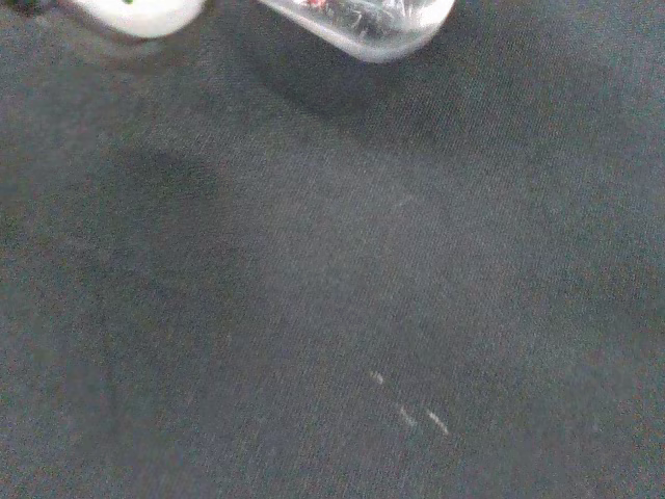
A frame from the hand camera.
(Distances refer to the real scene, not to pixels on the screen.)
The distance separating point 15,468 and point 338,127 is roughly 4 inches.
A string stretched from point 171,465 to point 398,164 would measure 3 inches.
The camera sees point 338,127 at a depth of 6 inches.
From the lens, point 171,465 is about 5 inches away.
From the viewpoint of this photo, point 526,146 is 6 inches away.
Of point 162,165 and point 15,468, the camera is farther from point 162,165.
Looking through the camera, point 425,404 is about 5 inches away.
